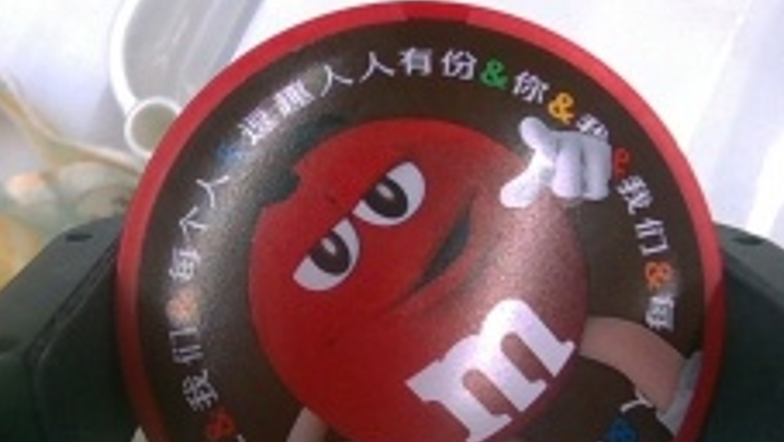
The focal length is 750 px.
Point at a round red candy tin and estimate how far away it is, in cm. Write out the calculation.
Location: (419, 322)
Edges: (119, 305), (716, 305)
Size in pixels = 716 − 119 = 597 px
Actual size ≈ 6.9 cm
Depth = focal length × actual size / size in pixels = 750 × 6.9 / 597 = 8.7 cm
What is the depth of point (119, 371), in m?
0.09
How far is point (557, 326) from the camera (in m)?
0.09
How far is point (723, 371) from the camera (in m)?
0.09
